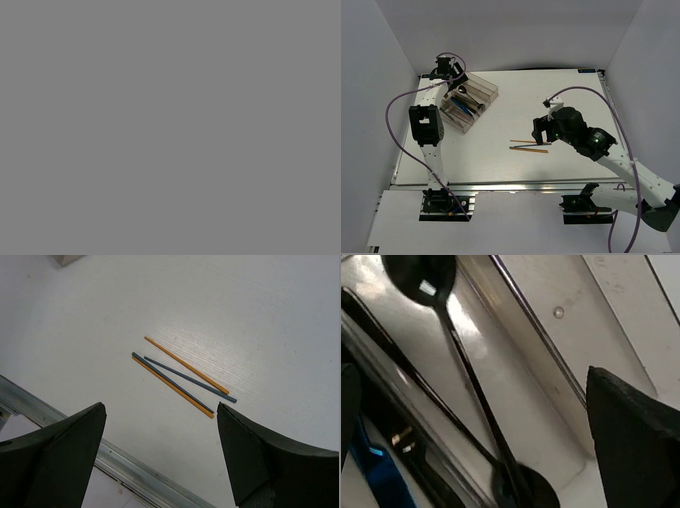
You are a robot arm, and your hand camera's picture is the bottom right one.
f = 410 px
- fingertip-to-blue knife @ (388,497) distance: 145 mm
